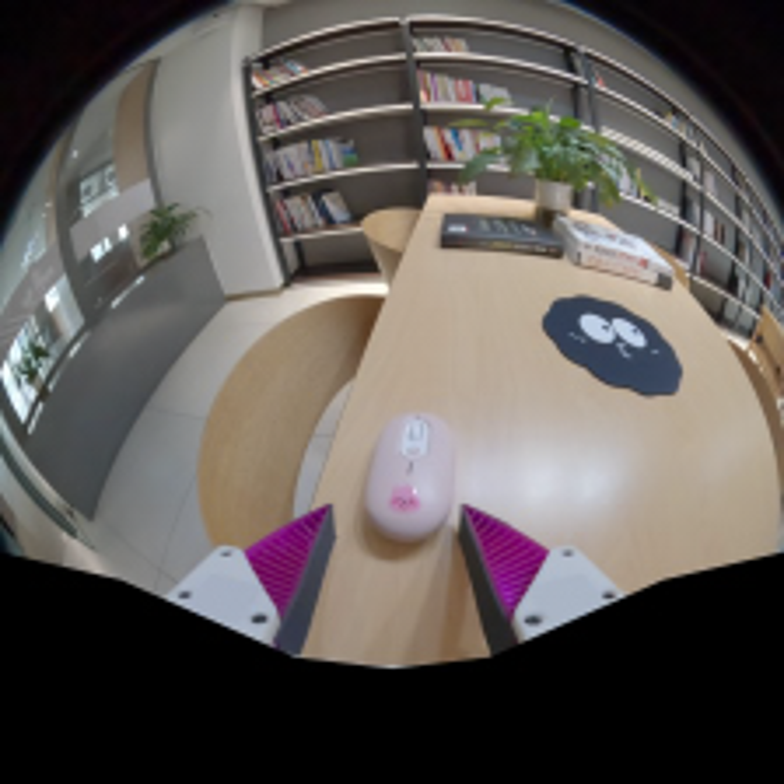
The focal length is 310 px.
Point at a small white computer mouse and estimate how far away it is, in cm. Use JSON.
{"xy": [411, 488], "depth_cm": 18.6}
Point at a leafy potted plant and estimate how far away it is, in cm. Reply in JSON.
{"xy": [554, 162], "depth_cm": 44.4}
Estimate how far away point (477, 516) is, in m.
0.143
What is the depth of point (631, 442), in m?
0.217
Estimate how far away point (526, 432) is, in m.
0.244
